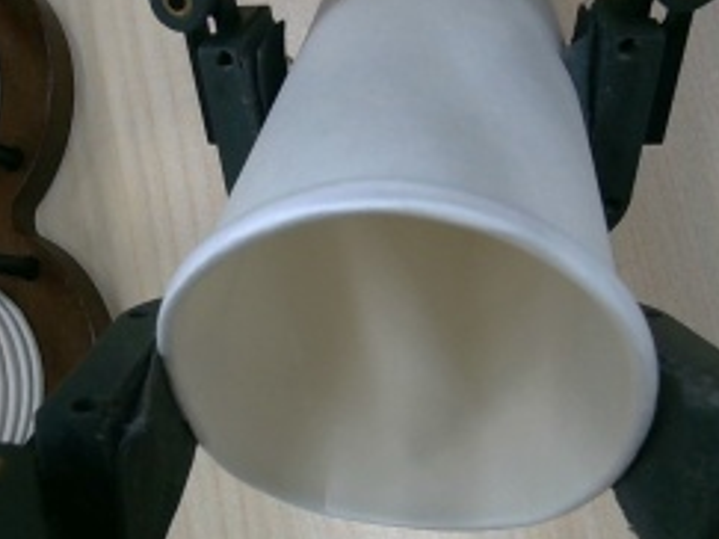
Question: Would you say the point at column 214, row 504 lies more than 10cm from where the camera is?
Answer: Yes.

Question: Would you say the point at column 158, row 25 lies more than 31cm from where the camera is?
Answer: No.

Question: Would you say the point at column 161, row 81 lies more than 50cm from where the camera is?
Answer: No.

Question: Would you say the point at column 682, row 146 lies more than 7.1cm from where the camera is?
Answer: Yes.

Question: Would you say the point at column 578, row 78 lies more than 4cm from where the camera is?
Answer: Yes.

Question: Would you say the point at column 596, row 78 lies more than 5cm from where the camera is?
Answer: Yes.

